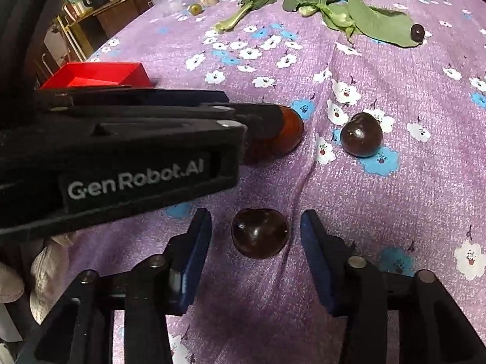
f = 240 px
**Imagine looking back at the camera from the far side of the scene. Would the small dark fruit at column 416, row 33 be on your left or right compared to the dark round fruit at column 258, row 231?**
left

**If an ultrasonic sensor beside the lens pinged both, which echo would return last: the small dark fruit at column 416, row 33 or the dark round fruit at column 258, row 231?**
the small dark fruit

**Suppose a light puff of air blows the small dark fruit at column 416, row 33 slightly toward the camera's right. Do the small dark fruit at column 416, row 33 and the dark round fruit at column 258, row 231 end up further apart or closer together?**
further apart

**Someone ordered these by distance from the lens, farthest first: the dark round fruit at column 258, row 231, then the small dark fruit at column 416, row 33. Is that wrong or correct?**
wrong

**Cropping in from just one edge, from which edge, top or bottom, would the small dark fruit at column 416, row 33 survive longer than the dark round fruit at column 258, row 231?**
bottom

